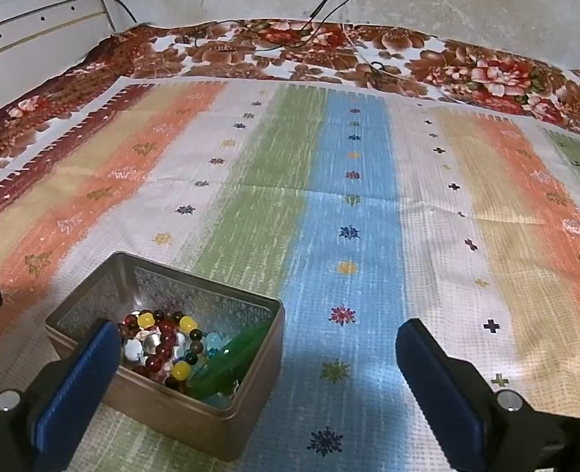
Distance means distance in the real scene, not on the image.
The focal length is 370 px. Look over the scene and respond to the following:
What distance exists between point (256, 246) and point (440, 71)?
2.600ft

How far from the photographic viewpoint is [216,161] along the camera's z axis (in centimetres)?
50.9

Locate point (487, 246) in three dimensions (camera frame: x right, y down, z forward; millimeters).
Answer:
(228, 13, 383)

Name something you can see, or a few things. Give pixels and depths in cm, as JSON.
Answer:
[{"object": "box", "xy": [200, 417], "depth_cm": 17.7}]

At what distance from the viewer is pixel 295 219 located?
415 millimetres

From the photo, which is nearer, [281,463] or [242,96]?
[281,463]

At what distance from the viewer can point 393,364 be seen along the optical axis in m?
0.269

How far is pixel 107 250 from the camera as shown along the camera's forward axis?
357 millimetres

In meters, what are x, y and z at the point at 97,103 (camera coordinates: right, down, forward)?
(-0.437, -0.303, 0.723)

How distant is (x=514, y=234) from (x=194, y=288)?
37.7 cm

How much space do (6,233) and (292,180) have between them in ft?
1.256

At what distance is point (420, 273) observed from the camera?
35.1 centimetres

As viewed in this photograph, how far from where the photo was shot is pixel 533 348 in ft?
0.886

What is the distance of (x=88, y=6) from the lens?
0.997 meters

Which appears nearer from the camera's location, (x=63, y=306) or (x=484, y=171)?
(x=63, y=306)

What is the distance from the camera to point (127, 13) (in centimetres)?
114.3

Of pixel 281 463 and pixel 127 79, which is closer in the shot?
pixel 281 463

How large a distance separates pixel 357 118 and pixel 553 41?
0.872 meters
